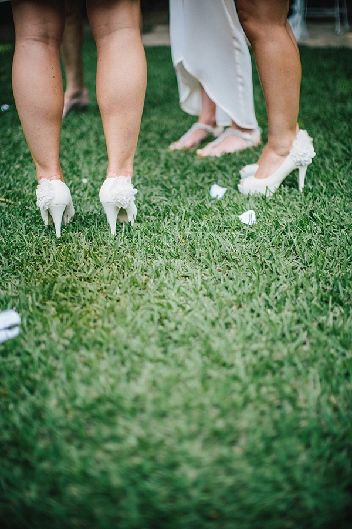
Prompt: Tell me the distance from the viewpoint to the white high heel shoe located at (283, 171).
(A) 51.2 in
(B) 23.8 in
Response: A

Prompt: What's the depth of the spot at pixel (232, 408) in this frame?
(A) 62.7 in
(B) 31.6 in
Response: B

Prompt: The spot at pixel (310, 438) is how far from the camera?
(A) 16.8 in
(B) 30.6 in
Response: B

Prompt: Distance of the spot at pixel (318, 451) from the lens?
(A) 122.4 in
(B) 60.7 in
(C) 30.1 in
Response: C

Prompt: What's the range from the camera to the spot at pixel (232, 381)?
(A) 7.1 in
(B) 3.3 in
(C) 15.2 in
(D) 32.6 in
Response: D

Prompt: Length of the straight line joining the white high heel shoe located at (283, 171) and the spot at pixel (232, 381)?
(A) 17.0 in
(B) 26.6 in
Response: B

Prompt: Estimate, in the real 3D scene, the distance from the spot at pixel (318, 451) to the spot at pixel (232, 408).
(A) 2.9 in
(B) 5.8 in
Response: B

